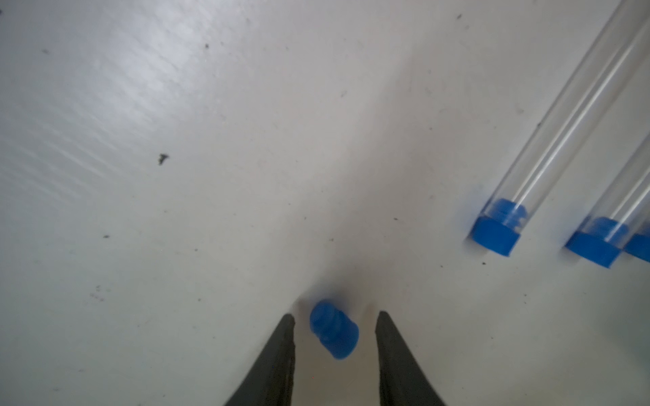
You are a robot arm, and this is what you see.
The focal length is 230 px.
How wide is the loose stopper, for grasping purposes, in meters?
0.016 m

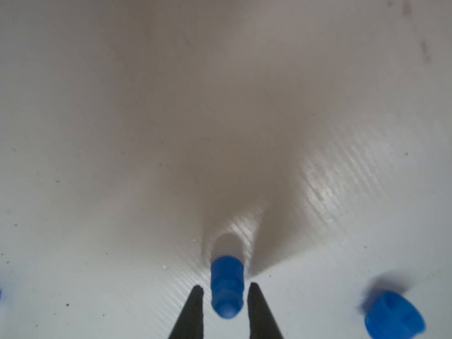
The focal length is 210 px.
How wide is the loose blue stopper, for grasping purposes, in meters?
0.015 m

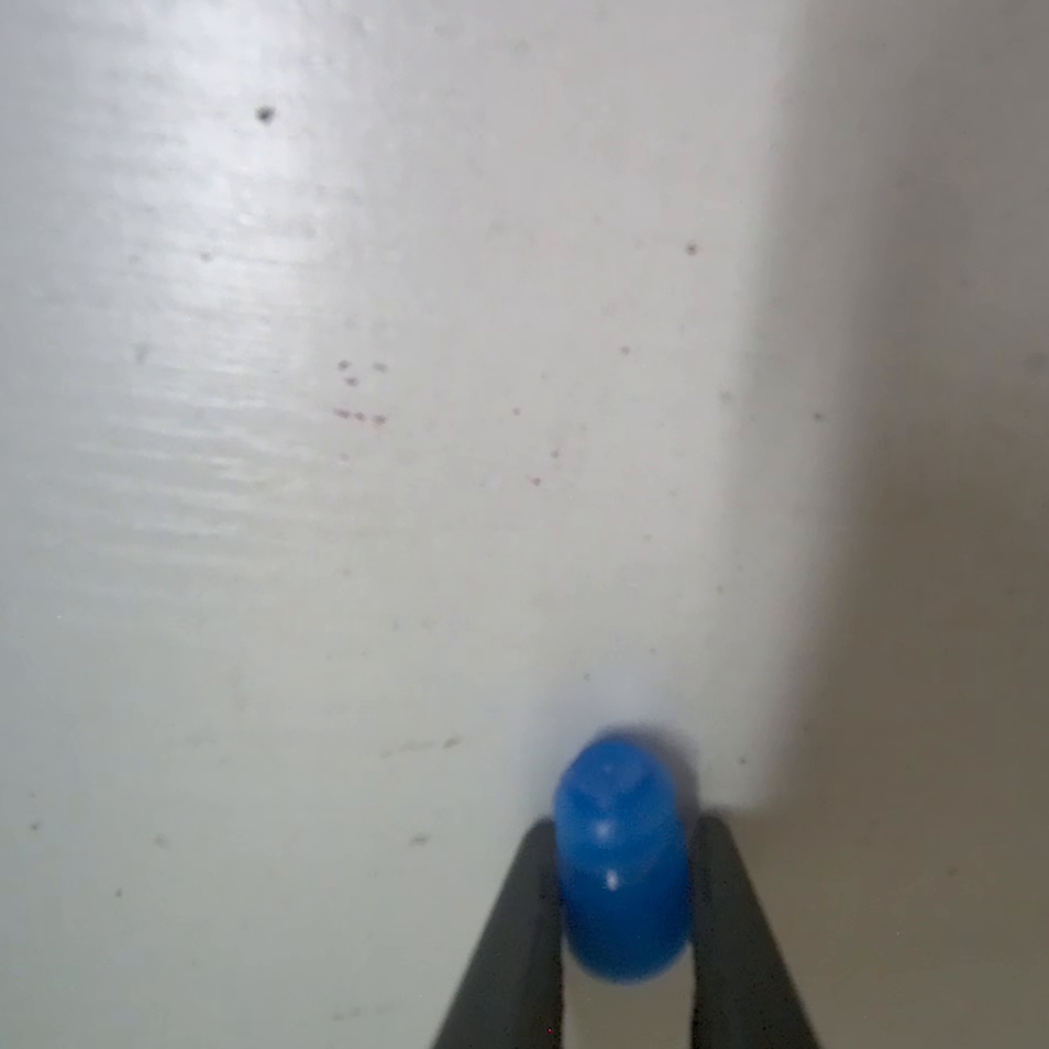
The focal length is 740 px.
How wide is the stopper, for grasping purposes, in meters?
0.015 m

